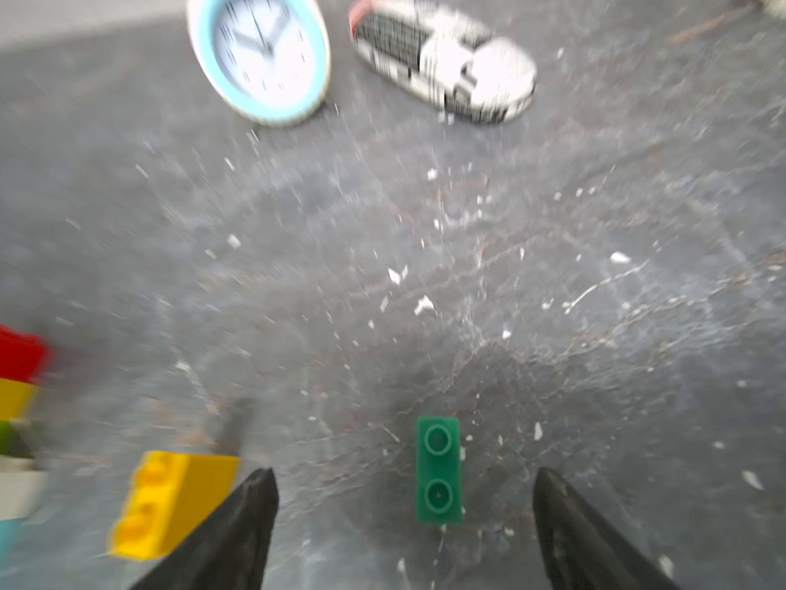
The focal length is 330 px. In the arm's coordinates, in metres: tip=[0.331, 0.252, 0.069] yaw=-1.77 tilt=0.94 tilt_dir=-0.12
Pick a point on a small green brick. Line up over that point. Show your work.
Small green brick: pixel (438, 470)
Going straight down, the gripper lands at: (418, 483)
Offset right in the picture ≈ 0.006 m
Offset up in the picture ≈ 0.003 m
Picture right, in the arm's axes = (cos(yaw), sin(yaw)) = (cos(-1.77), sin(-1.77)) = (-0.198, -0.980)
Picture up, in the arm's axes = (-sin(yaw), cos(yaw)) = (0.980, -0.198)
Move = offset right * picture right + offset up * picture up = 0.006 * (-0.198, -0.980) + 0.003 * (0.980, -0.198) = (0.002, -0.006) m
Target = tip + move = (0.331, 0.252) + (0.002, -0.006) = (0.333, 0.246) m
Length of the move = sqrt(0.002^2 + (-0.006)^2) = 0.006 m
Lined up before moving (within 0.02 m)? 0.006 < 0.02, so yes
